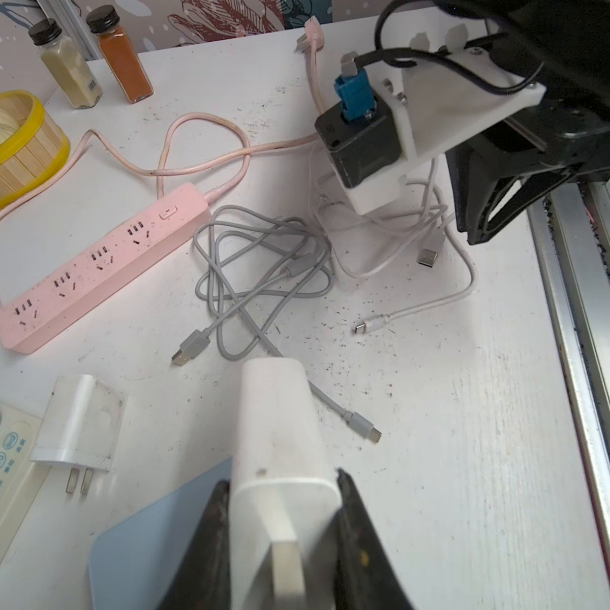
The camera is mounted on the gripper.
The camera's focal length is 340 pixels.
What would a ruler say the pink power strip is, lengthwise? (in cm) Return JSON.
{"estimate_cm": 23.1}
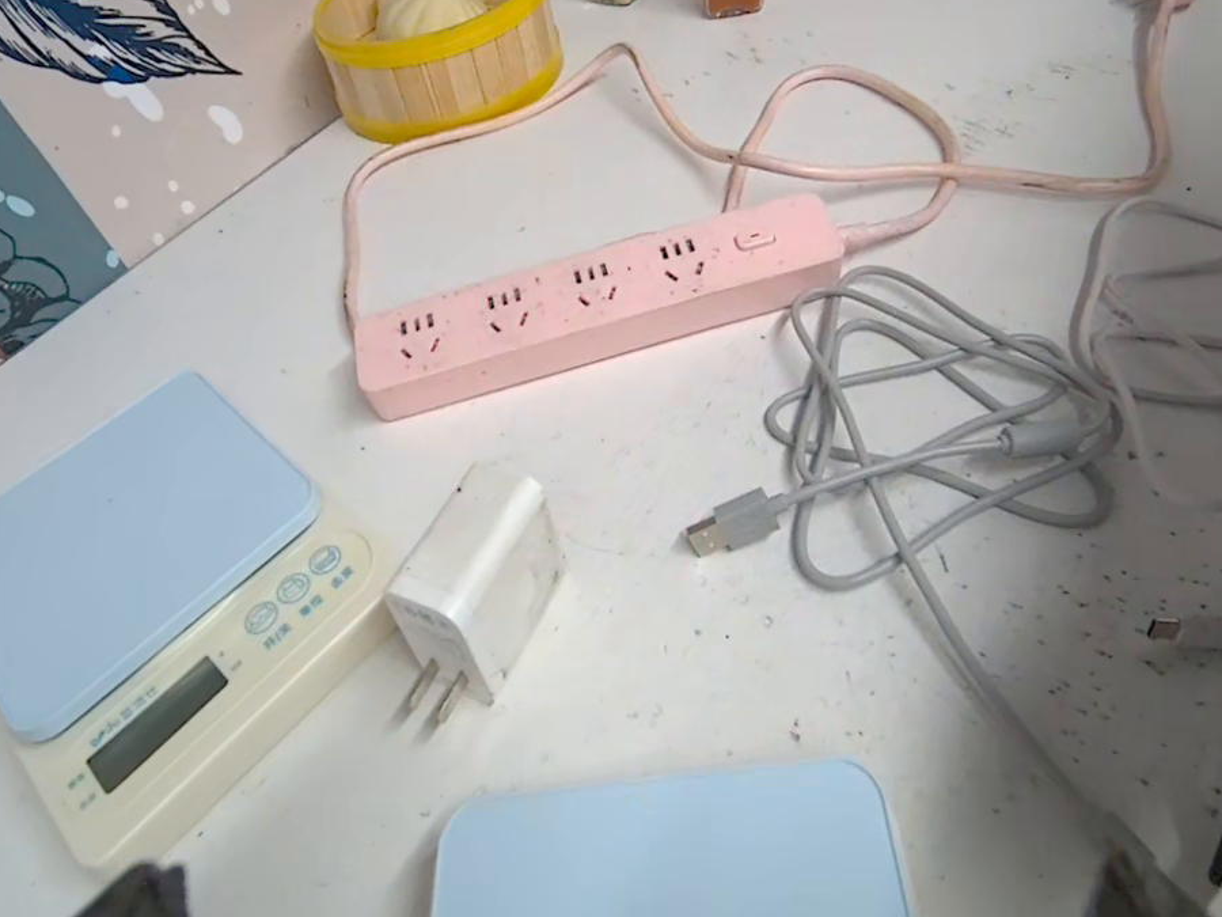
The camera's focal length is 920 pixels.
What would a ruler say the white charger adapter is, lengthwise? (in cm) Return JSON.
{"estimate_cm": 8.8}
